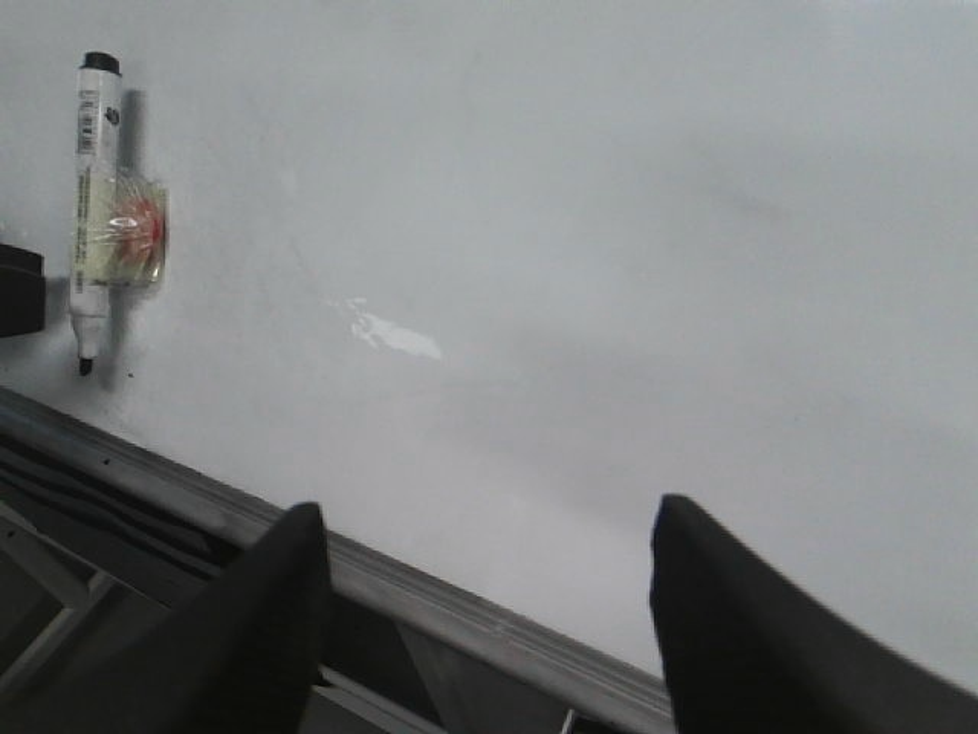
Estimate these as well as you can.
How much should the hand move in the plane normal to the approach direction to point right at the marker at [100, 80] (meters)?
0.159 meters to the left and 0.066 meters up
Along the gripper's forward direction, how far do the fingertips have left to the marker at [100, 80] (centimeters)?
23.2 centimeters
